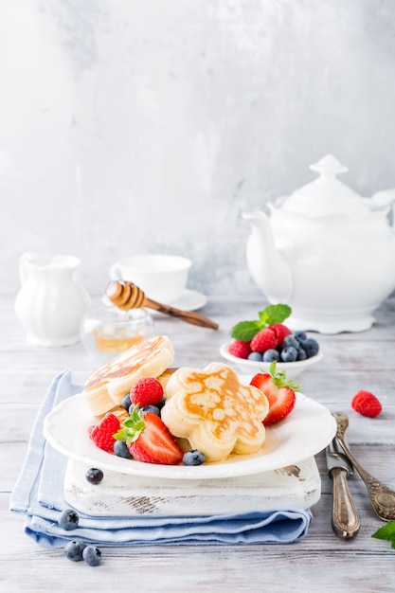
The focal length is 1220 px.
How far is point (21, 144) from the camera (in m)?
1.54
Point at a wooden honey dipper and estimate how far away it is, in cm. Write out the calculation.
Position in the image: (139, 300)
Edge pixels: (106, 288), (217, 327)
Apparent span = sqrt((217 - 106)^2 + (327 - 288)^2) = 118 px
True span: about 12.9 cm
Depth = focal length * true span / apparent span = 1220 * 12.9 / 118 = 133.4 cm
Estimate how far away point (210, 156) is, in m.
1.55
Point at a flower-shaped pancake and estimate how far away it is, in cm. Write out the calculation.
Position in the image: (215, 411)
Edge pixels: (167, 385), (263, 439)
Apparent span = sqrt((263 - 167)^2 + (439 - 385)^2) = 110 px
True span: about 8.7 cm
Depth = focal length * true span / apparent span = 1220 * 8.7 / 110 = 96.5 cm
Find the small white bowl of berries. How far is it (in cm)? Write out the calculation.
Position in the image: (271, 344)
Edge pixels: (223, 344), (319, 348)
Apparent span = sqrt((319 - 223)^2 + (348 - 344)^2) = 96 px
True span: about 9.6 cm
Depth = focal length * true span / apparent span = 1220 * 9.6 / 96 = 122.0 cm
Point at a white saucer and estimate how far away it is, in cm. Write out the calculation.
Position in the image: (180, 303)
Edge pixels: (104, 304), (206, 300)
Apparent span = sqrt((206 - 104)^2 + (304 - 300)^2) = 102 px
True span: about 12.8 cm
Depth = focal length * true span / apparent span = 1220 * 12.8 / 102 = 153.1 cm
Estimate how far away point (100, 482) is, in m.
0.96
